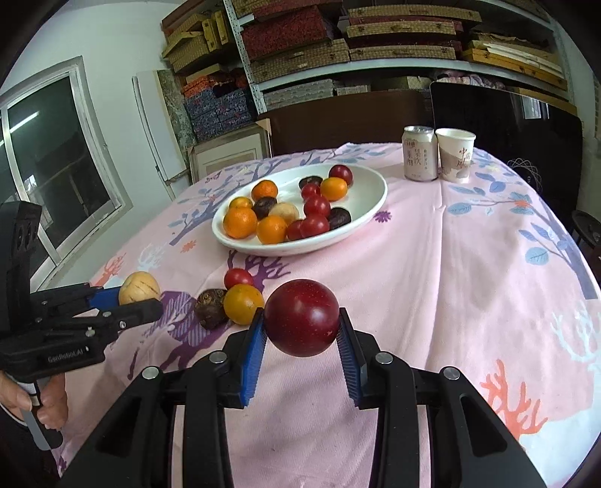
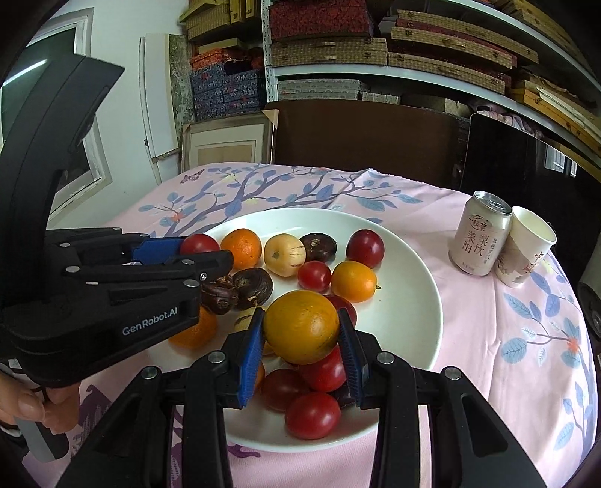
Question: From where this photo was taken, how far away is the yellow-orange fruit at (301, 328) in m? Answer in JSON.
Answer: {"estimate_m": 0.100}

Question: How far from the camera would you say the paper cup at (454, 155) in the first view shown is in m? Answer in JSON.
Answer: {"estimate_m": 0.283}

